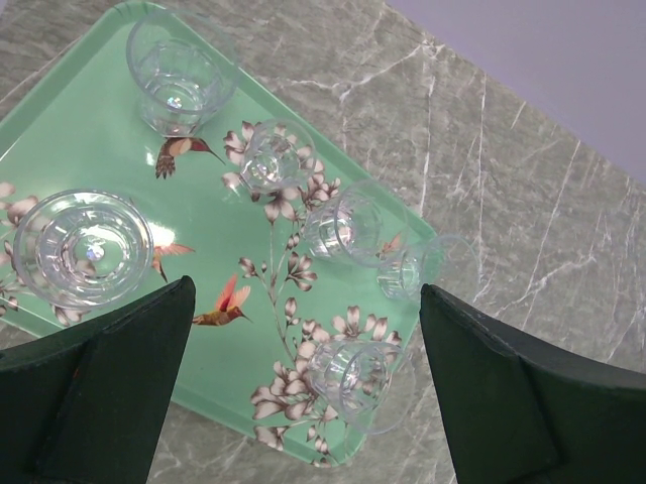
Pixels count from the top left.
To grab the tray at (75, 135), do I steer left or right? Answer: Left for the tray at (75, 135).
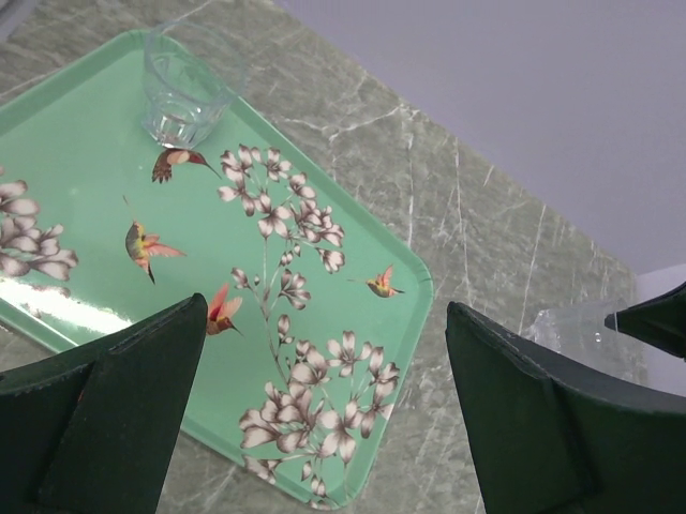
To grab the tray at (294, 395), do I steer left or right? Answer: Left for the tray at (294, 395).
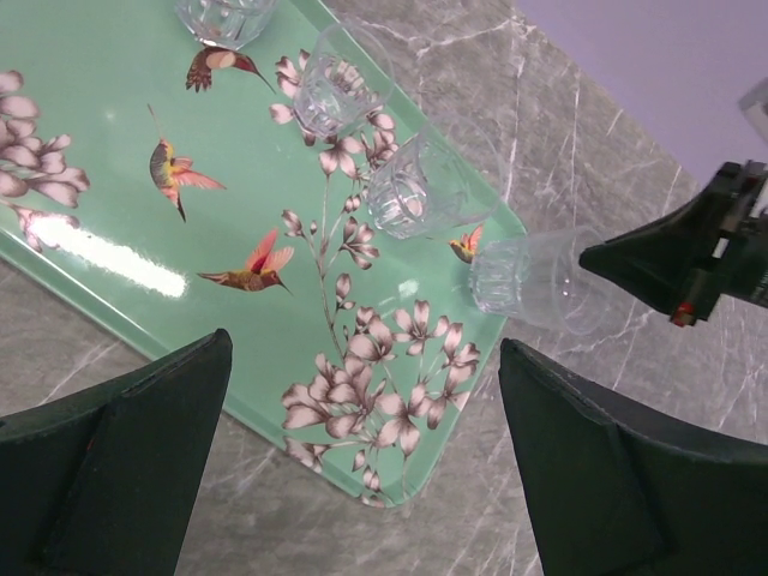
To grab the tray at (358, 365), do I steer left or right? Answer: Left for the tray at (358, 365).
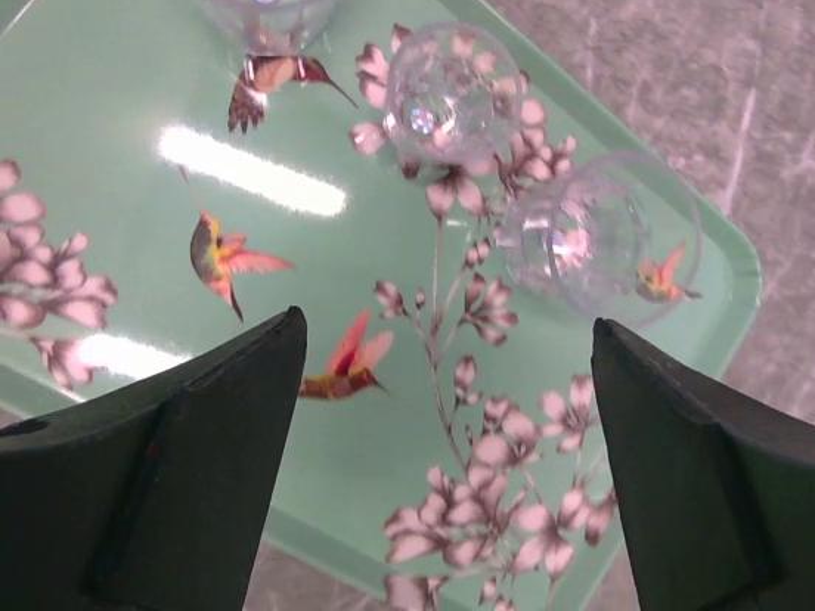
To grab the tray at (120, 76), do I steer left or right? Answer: Left for the tray at (120, 76).
